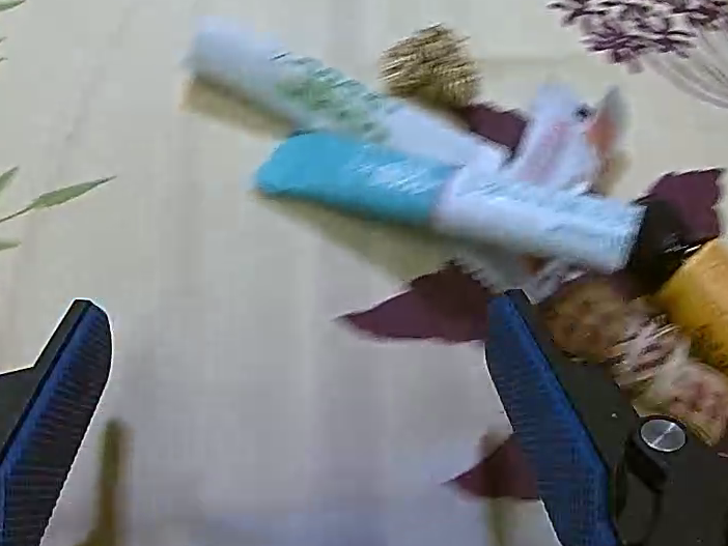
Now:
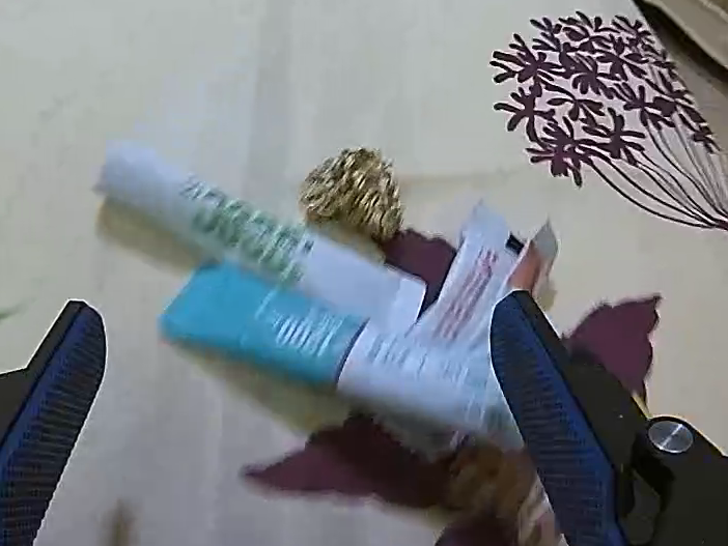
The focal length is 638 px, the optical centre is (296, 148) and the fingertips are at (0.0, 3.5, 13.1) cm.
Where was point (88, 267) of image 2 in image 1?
[177, 139]
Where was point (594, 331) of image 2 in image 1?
[666, 193]
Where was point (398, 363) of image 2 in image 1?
[492, 196]
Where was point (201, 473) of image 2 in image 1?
[294, 323]
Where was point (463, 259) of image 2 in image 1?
[538, 126]
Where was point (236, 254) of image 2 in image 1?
[324, 116]
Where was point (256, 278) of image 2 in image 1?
[344, 137]
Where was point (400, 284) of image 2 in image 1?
[481, 146]
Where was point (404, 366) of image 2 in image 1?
[499, 198]
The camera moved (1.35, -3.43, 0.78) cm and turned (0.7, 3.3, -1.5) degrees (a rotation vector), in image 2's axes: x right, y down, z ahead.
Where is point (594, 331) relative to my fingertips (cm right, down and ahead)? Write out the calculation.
In image 1: (666, 193)
Lens distortion: too large to triangulate
Estimated depth ≈ 16.7 cm
Right of the camera ≈ 8.8 cm
Down from the camera ≈ 5.4 cm
Offset = (right, down, depth) − fingertips = (8.8, 5.4, 16.7) − (0.0, 3.5, 13.1) = (8.8, 1.9, 3.6) cm
Between the fingers? no
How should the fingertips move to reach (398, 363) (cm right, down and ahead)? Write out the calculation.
In image 1: (492, 196)
Lens distortion: small
Corrected for the turn = (492, 196) rotated by (-0.7, -3.3, 1.5) degrees = (451, 208)
Parallax in y = 208 − 363 = -155 px
Pixels from centre = 208 − 148 = 60 px
Depth = (focal length × move down − pixels from centre × move ahead) ÷ parallax = (638 × (-3.43) − 60 × 0.78) ÷ (-155) = (-2188.34 − 46.8) ÷ (-155) = -2235.14 ÷ (-155) = 14.4 cm
Right of the camera ≈ 2.4 cm
Down from the camera ≈ 5.1 cm
Offset = (right, down, depth) − fingertips = (2.4, 5.1, 14.4) − (0.0, 3.5, 13.1) = (2.4, 1.6, 1.3) cm
Between the fingers? no
